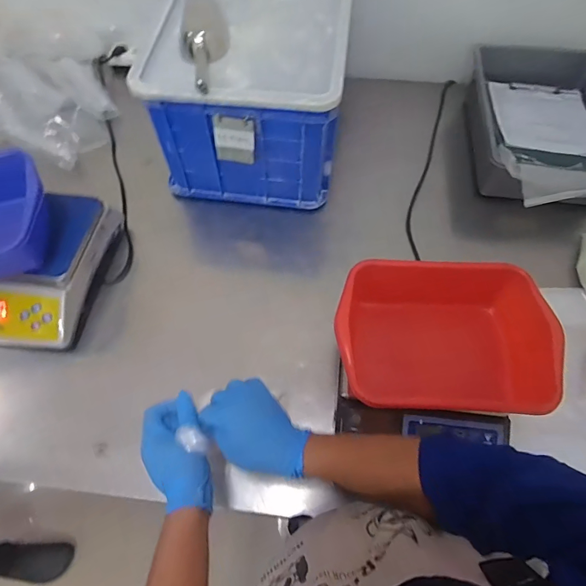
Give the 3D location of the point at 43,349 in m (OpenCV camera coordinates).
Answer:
(-0.444, 0.101, 0.721)

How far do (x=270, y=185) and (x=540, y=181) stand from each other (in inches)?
20.09

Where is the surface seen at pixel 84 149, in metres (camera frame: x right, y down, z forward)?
(-0.501, -0.346, 0.974)

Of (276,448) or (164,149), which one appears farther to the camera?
(164,149)

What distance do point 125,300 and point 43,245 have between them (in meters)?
0.182

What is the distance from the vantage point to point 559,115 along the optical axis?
847 mm

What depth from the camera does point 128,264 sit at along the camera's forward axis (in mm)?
842

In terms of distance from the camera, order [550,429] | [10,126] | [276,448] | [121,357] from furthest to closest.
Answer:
[10,126], [121,357], [550,429], [276,448]

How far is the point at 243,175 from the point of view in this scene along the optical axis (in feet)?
2.680

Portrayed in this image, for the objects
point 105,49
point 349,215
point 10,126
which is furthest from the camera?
point 105,49

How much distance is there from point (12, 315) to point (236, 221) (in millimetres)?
459

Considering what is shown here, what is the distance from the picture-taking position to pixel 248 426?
46.9 centimetres

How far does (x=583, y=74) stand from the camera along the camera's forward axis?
3.090 ft

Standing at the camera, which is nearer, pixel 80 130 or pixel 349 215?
pixel 349 215

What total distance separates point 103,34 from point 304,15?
63.0 cm

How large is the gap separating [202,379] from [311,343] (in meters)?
0.213

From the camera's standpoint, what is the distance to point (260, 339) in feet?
2.539

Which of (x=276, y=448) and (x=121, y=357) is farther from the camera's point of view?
(x=121, y=357)

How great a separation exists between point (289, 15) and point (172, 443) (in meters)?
0.783

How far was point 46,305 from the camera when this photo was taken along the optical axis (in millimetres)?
690

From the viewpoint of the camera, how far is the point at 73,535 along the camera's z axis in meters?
1.305

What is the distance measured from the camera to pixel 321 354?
0.720m

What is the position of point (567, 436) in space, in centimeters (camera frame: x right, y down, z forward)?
(43.3, 22.6, 63.9)
